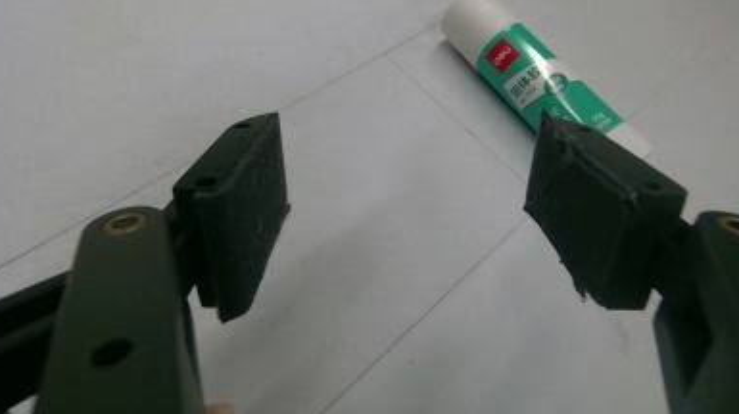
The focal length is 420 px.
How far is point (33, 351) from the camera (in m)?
0.061
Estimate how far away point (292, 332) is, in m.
0.122
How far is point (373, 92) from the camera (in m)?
0.172
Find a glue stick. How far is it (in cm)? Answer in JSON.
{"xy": [528, 73], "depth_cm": 15.7}
